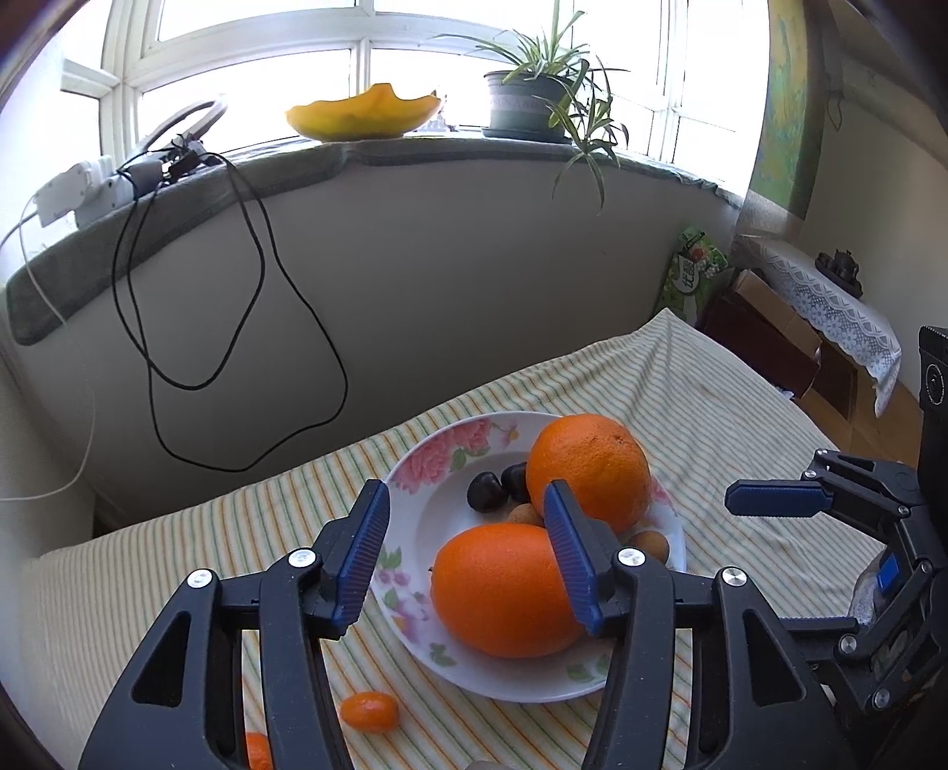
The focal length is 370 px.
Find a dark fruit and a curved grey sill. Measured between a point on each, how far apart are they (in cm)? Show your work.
Dark fruit: at (485, 493), depth ≈ 21.1 cm
Curved grey sill: at (182, 209), depth ≈ 22.4 cm
Offset across the image ≈ 35.3 cm
Depth offset = 22.4 − 21.1 = 1.3 cm
Total distance = √(offset across the image² + depth offset²) = √(35.3² + 1.3²) = 35.3 cm
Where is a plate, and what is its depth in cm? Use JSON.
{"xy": [429, 480], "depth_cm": 21.3}
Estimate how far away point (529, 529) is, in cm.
15.0
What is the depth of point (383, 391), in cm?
50.4
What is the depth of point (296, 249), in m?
0.321
